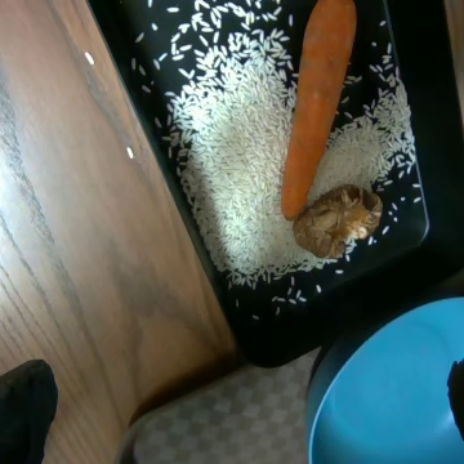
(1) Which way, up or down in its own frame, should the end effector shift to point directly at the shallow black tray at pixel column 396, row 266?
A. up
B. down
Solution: B
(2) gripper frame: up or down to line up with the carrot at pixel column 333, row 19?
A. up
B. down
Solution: A
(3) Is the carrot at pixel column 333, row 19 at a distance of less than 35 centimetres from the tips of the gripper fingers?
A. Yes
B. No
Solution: A
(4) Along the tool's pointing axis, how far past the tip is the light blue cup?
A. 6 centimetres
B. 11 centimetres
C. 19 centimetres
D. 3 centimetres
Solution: C
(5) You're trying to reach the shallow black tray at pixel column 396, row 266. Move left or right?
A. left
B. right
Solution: B
